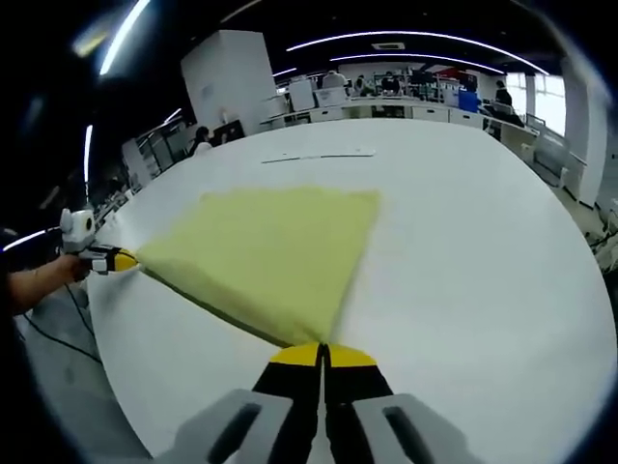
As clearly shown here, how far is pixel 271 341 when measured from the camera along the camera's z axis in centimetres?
14.0

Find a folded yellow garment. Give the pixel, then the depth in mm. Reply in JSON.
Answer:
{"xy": [266, 251], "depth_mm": 205}

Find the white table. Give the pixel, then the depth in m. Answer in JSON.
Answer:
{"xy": [463, 251], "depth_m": 0.168}

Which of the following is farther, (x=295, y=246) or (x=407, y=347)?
(x=295, y=246)

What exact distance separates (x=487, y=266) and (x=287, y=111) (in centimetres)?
273.5

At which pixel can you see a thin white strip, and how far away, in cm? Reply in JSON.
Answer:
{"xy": [320, 155], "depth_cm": 45.2}

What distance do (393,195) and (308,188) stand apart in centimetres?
13.2

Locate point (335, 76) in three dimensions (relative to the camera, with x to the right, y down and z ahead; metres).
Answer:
(0.326, -3.465, 3.017)

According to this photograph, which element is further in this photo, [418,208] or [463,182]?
[463,182]

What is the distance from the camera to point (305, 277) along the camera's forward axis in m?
0.172

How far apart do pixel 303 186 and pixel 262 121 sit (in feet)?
8.612

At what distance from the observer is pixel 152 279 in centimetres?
22.9

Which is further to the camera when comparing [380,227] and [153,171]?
[153,171]

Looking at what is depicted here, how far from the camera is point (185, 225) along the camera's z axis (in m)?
0.316

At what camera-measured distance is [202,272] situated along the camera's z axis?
0.199m

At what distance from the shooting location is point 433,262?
168mm

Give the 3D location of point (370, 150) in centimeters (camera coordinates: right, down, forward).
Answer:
(11.8, -22.9, 42.4)

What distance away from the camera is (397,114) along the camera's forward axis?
3.652 metres

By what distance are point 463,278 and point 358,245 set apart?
4.22 inches

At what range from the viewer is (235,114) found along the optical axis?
2123 mm
